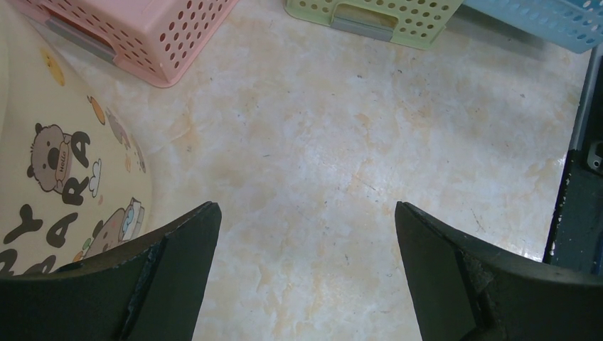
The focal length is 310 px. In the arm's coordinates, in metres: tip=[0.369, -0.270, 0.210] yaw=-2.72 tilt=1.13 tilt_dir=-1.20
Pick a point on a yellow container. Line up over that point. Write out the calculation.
Yellow container: pixel (76, 177)
Where the gripper would land: (285, 232)
Gap right in the picture ≈ -0.118 m
Gap up in the picture ≈ 0.017 m
Picture right, in the arm's axes = (cos(yaw), sin(yaw)) = (cos(-2.72), sin(-2.72)) = (-0.912, -0.409)
Picture up, in the arm's axes = (-sin(yaw), cos(yaw)) = (0.409, -0.912)
Move = gap right × picture right + gap up × picture up = -0.118 × (-0.912, -0.409) + 0.017 × (0.409, -0.912) = (0.115, 0.033) m
Goal = tip + move = (0.369, -0.270) + (0.115, 0.033) = (0.484, -0.237) m
Distance to move = √(0.115² + 0.033²) = 0.120 m
Lined up before moving (within 0.02 m)? 0.120 ≥ 0.02, so no
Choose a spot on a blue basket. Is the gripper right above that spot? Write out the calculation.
Blue basket: pixel (564, 21)
Where the gripper would land: (285, 232)
Gap right in the picture ≈ 0.318 m
Gap up in the picture ≈ 0.241 m
Picture right, in the arm's axes = (cos(yaw), sin(yaw)) = (cos(-2.72), sin(-2.72)) = (-0.912, -0.409)
Picture up, in the arm's axes = (-sin(yaw), cos(yaw)) = (0.409, -0.912)
Move = gap right × picture right + gap up × picture up = 0.318 × (-0.912, -0.409) + 0.241 × (0.409, -0.912) = (-0.191, -0.350) m
Goal = tip + move = (0.369, -0.270) + (-0.191, -0.350) = (0.178, -0.620) m
Distance to move = √((-0.191)² + (-0.350)²) = 0.399 m
Lined up (within 0.02 m)? 0.399 ≥ 0.02, so no
